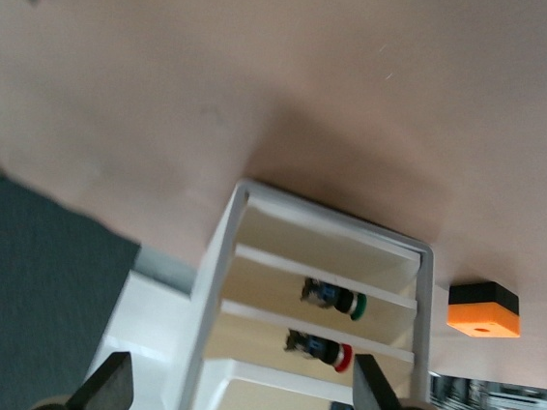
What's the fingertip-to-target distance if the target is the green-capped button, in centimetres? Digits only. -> 32
